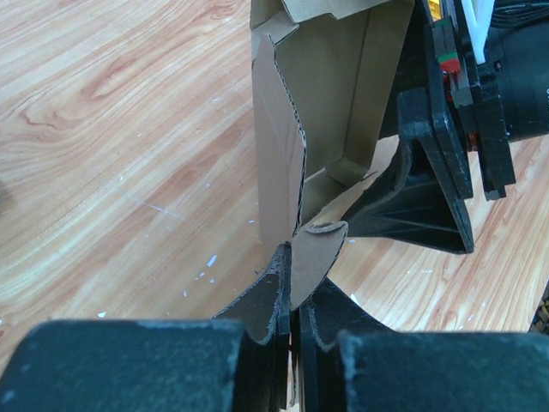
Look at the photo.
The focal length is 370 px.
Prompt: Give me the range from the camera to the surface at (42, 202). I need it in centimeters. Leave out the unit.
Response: 24.1

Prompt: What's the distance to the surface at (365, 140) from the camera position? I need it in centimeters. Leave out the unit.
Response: 25.8

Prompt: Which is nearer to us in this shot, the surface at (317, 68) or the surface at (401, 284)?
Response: surface at (317, 68)

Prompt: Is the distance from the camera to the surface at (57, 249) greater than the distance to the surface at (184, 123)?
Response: no

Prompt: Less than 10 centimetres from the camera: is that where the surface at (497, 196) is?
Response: no

